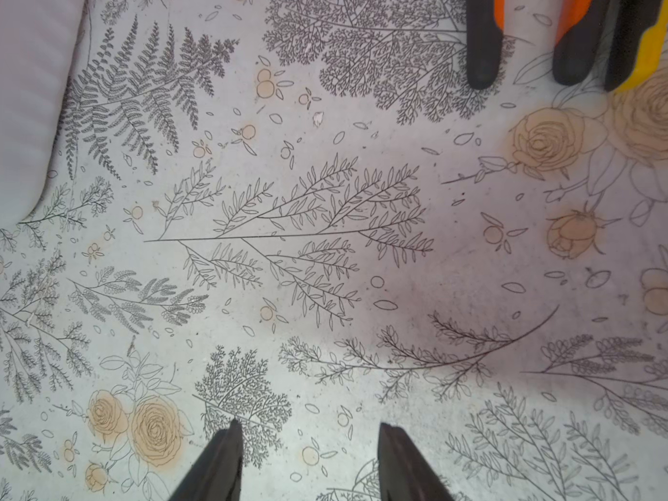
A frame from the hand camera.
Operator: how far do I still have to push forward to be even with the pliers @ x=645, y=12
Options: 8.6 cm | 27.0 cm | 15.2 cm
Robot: 8.6 cm
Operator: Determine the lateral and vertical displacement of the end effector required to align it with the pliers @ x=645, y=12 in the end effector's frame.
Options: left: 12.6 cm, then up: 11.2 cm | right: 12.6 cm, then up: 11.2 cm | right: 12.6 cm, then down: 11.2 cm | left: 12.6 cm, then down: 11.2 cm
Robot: right: 12.6 cm, then up: 11.2 cm
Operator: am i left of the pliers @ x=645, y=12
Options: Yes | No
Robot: Yes
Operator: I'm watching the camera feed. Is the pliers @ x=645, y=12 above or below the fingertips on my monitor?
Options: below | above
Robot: above
